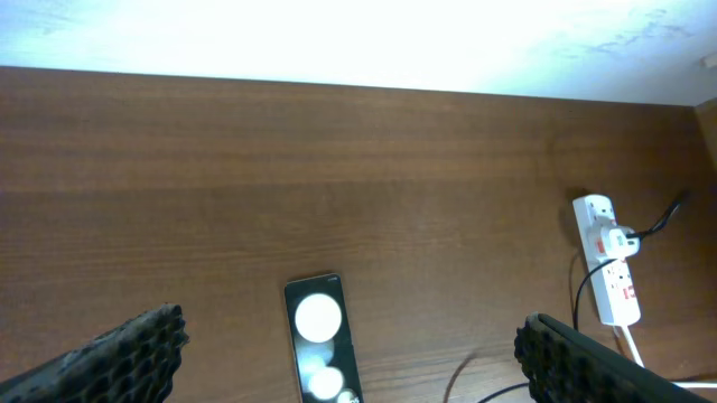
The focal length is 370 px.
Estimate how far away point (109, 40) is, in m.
0.39
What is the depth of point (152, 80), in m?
0.45
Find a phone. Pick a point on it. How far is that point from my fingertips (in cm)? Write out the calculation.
Where the fingertips would meet: at (355, 331), depth ≈ 9.5 cm
Phone: at (325, 358), depth ≈ 42.6 cm
Forward = object depth − fingertip depth = 42.6 − 9.5 = 33.1 cm
Right of the fingertips ≈ -3.9 cm
Down from the fingertips ≈ 15.0 cm
Distance = √(forward² + right² + down²) = √(33.1² + (-3.9)² + 15.0²) = 36.5 cm
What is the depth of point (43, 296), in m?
0.36
